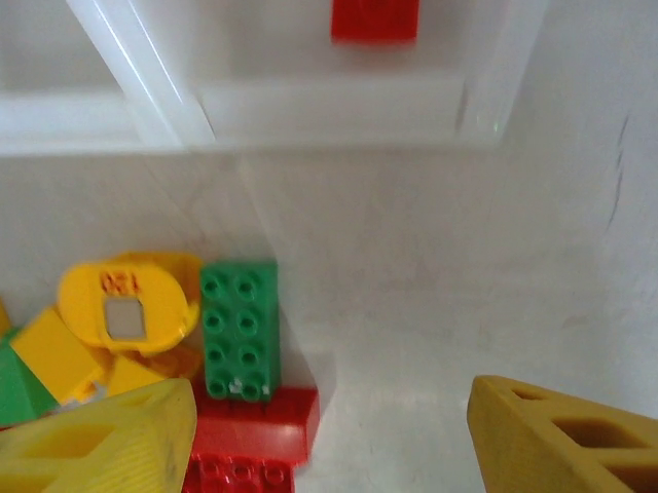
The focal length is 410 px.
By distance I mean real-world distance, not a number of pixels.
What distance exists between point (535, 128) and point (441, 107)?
58 mm

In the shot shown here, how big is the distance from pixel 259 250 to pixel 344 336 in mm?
59

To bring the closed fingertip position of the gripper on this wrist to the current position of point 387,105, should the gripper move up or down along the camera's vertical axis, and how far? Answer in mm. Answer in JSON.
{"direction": "up", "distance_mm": 84}

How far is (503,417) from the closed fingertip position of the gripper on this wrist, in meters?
0.04

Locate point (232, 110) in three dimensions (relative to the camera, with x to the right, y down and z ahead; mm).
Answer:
(-33, -50, 146)

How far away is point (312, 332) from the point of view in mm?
198

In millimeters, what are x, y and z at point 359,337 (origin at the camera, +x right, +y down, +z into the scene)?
(17, 43, 194)

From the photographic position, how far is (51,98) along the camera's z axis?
0.15m

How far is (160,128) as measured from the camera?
15.5cm

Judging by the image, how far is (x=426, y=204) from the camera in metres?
0.18

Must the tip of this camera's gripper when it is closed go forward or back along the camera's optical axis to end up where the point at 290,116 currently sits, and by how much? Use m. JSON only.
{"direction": "forward", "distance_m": 0.053}

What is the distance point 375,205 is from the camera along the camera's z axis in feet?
0.60

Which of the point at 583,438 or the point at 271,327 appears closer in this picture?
the point at 583,438

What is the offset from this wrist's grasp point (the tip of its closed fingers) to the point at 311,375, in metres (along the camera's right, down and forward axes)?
(-0.008, 0.029, 0.109)

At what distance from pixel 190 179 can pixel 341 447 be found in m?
0.15

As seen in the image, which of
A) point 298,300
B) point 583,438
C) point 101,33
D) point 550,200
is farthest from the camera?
point 298,300

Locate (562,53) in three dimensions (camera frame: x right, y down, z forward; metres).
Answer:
(0.097, -0.079, 0.162)

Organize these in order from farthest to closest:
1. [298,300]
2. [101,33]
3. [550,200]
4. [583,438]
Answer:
[298,300]
[550,200]
[101,33]
[583,438]

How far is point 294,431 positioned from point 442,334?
80 millimetres

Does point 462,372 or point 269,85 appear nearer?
point 269,85

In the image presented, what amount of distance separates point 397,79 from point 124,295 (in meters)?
0.14

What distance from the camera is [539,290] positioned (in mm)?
177

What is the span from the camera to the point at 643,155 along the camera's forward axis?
0.16m

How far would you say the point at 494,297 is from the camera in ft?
0.59

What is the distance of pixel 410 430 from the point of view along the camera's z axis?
0.20m

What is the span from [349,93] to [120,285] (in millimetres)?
125

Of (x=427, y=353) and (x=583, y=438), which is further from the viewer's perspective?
(x=427, y=353)
